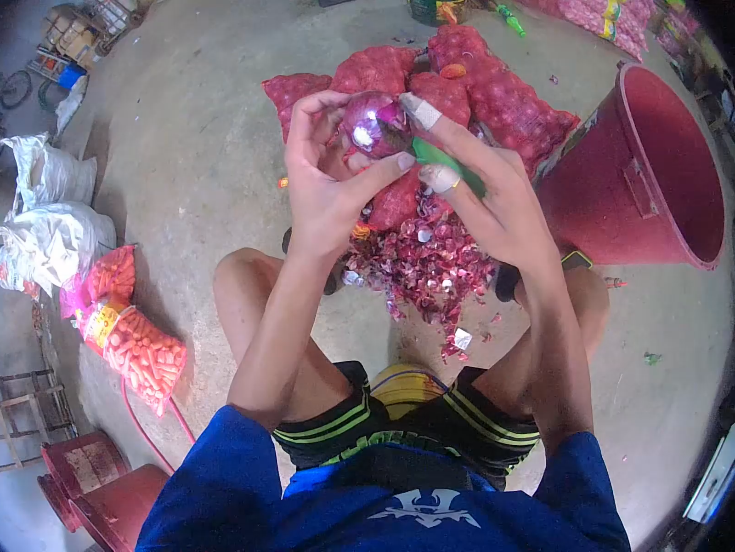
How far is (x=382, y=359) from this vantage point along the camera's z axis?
0.84 meters

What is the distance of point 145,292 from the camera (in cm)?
94.7

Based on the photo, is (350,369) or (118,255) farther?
(118,255)

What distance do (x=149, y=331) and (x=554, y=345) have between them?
1.17 metres

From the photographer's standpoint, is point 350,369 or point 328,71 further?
point 328,71

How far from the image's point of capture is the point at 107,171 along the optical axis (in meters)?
1.00

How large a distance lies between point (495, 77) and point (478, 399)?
0.86 meters

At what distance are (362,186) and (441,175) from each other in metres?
0.06

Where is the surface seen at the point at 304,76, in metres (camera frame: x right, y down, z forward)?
(-0.188, -0.636, 0.723)

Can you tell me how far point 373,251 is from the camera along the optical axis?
0.82 meters

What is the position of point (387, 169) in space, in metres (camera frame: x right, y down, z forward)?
(0.016, -0.082, 0.209)

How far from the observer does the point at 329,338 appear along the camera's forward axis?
851mm

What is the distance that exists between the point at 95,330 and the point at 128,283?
0.821 ft

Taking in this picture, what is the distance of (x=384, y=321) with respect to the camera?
0.83 meters

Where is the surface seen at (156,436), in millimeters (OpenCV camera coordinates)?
(-1004, 790, 924)

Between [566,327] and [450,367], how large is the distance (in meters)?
0.61

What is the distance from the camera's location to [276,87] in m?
0.73

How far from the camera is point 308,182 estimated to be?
0.22 meters

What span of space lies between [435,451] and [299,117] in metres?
0.46

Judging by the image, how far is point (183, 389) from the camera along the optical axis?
0.89m
